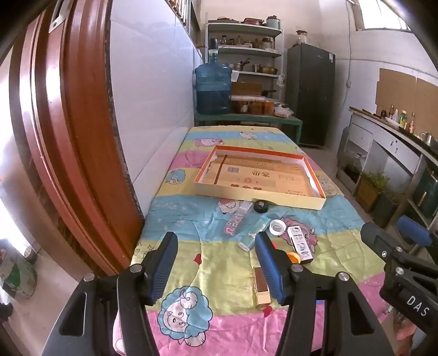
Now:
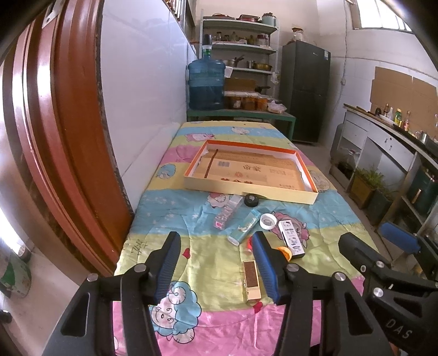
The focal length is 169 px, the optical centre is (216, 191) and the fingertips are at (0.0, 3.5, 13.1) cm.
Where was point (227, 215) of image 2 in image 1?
[238, 222]
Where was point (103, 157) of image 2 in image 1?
[114, 164]
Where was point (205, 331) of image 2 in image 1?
[216, 335]
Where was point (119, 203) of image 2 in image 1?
[130, 209]
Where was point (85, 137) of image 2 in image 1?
[97, 144]
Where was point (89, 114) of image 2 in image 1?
[100, 120]
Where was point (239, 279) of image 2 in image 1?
[250, 284]
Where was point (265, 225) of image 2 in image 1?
[275, 231]
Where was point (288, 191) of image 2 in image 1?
[297, 197]
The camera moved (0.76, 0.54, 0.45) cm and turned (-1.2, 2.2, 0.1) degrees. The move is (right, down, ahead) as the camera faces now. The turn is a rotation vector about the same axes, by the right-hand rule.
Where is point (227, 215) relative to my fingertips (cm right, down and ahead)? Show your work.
In image 1: (238, 222)
Lens distortion: small
Corrected for the turn = (238, 222) rotated by (1.2, -2.2, -0.1) degrees = (231, 218)
Disparity in x = 231 - 227 = 4 px, too small to triangulate
Depth by eye ≈ 29.0 cm
Right of the camera ≈ 2.0 cm
Down from the camera ≈ 4.3 cm
From the fingertips = (right, down, depth) - fingertips = (2.0, 4.3, 29.0) - (0.0, 3.5, 13.1) = (2.0, 0.8, 15.9) cm
Between the fingers? no
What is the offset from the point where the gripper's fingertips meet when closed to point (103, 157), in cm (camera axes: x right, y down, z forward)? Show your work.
In image 1: (114, 164)
Lens distortion: too large to triangulate
Depth by eye ≈ 21.1 cm
Right of the camera ≈ -17.3 cm
Down from the camera ≈ -5.2 cm
From the fingertips = (right, down, depth) - fingertips = (-17.3, -5.2, 21.1) - (0.0, 3.5, 13.1) = (-17.3, -8.7, 8.0) cm
Between the fingers? no
